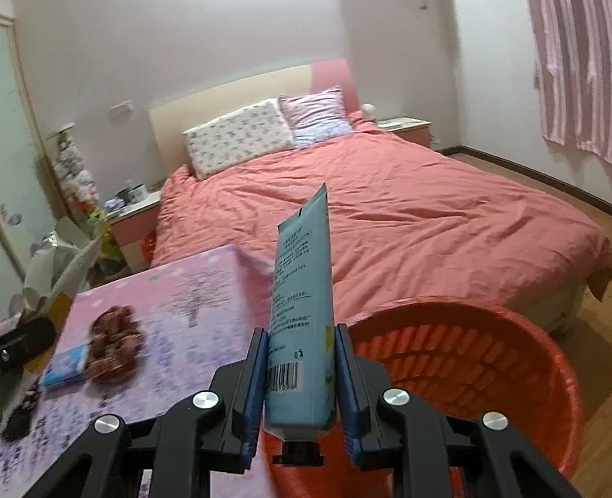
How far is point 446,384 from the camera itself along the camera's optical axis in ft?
1.146

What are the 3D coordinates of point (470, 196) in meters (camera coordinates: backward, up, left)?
(-1.008, 0.179, -0.559)

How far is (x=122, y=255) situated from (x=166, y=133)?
0.883 metres

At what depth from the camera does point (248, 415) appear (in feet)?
0.227

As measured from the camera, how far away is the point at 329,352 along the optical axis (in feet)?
0.321

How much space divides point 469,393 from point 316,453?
325mm

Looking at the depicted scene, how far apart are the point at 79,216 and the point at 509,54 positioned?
10.885 feet

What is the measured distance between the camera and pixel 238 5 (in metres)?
1.738

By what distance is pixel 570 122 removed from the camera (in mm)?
1504

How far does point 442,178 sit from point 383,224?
1.336 feet

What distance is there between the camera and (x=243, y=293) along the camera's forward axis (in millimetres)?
407

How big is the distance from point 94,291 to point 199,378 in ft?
1.103

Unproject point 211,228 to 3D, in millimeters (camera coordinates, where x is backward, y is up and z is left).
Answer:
(-1238, 79, 364)

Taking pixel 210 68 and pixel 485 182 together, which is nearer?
pixel 485 182

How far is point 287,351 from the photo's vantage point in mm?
98

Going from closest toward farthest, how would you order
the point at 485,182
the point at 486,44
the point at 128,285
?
the point at 128,285 < the point at 485,182 < the point at 486,44

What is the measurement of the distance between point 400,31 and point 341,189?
5.904ft

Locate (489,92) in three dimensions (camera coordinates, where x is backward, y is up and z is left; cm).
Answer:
(-213.9, 126.7, -148.5)

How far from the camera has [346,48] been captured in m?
2.085

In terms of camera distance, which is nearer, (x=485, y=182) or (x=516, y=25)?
(x=485, y=182)

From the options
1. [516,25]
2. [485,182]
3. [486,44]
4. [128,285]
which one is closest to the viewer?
[128,285]

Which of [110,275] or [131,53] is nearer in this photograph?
[131,53]

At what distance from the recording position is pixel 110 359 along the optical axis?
0.293m
